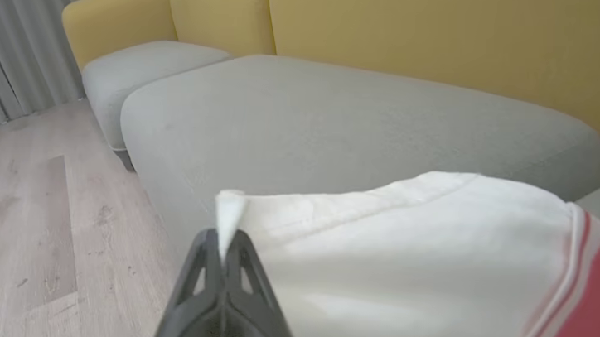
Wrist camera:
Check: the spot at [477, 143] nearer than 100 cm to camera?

Yes

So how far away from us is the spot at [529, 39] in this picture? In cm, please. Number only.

73.9

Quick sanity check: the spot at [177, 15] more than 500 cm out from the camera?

No

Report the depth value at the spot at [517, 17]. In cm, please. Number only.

74.9

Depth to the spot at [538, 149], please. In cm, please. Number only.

57.7

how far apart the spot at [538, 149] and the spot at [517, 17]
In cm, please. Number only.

28.3

